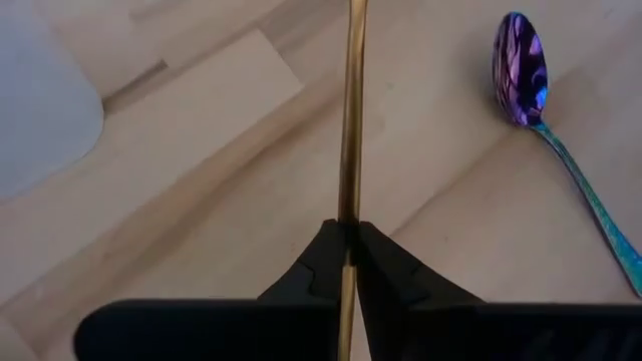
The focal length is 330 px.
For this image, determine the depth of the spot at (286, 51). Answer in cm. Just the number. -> 17.7
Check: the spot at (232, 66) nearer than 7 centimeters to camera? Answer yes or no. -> no
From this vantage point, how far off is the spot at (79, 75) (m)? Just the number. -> 0.154
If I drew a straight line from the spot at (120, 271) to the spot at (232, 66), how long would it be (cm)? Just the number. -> 11.5
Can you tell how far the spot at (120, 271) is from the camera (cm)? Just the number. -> 15.2
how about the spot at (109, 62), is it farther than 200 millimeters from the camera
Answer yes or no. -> no
